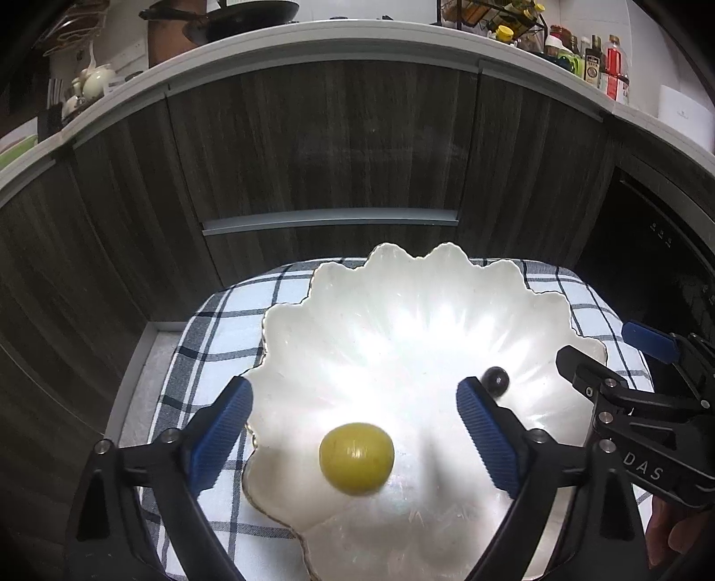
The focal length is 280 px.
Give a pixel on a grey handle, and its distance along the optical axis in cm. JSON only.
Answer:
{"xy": [331, 221], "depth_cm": 55.7}

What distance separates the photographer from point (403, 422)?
0.198 m

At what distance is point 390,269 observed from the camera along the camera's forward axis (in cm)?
24.8

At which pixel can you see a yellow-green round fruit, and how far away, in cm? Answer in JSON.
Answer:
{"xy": [356, 463], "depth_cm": 13.7}

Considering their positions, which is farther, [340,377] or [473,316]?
[473,316]

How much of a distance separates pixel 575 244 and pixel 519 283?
0.594 m

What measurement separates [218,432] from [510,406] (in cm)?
22.4

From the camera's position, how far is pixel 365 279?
0.243 meters

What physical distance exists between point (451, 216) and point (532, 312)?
1.295 feet

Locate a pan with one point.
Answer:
[236,23]

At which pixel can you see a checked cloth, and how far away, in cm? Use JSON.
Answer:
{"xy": [214, 322], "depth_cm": 27.1}

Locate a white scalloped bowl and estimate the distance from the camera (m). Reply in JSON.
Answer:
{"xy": [401, 286], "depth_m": 0.252}

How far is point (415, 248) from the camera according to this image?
615 mm

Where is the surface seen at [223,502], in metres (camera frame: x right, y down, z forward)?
(-0.098, 0.149, 0.150)

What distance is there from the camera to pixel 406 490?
0.523 ft

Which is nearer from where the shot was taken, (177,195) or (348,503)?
(348,503)

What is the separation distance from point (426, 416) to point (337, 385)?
0.250 ft

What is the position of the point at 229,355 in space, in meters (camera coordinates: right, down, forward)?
(-0.121, 0.050, 0.244)

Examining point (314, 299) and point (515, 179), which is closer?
point (314, 299)

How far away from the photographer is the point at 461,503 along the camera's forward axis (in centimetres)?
14.7

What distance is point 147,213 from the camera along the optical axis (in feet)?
1.643

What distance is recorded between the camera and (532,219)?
547mm
